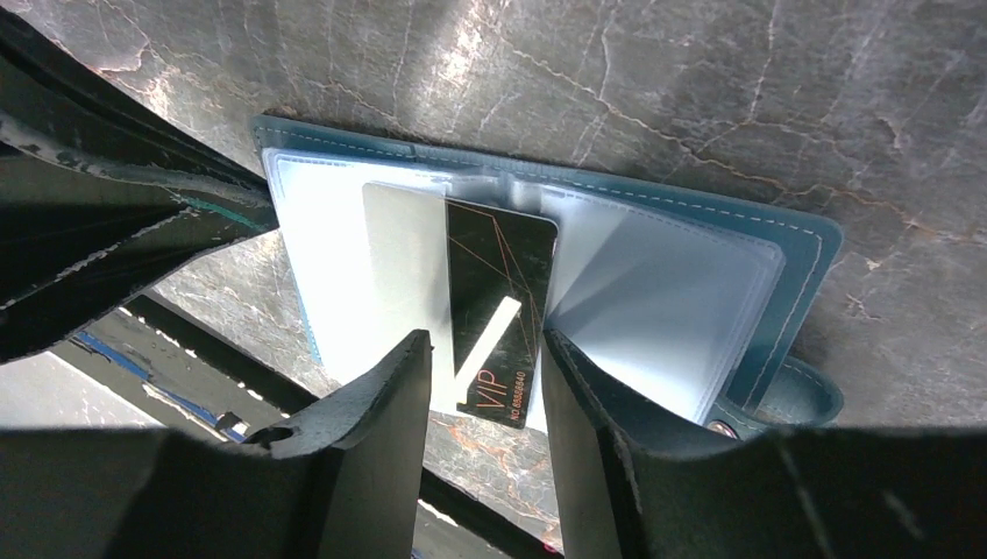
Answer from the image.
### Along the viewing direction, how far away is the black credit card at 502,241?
13.2cm.

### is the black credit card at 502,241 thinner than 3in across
Yep.

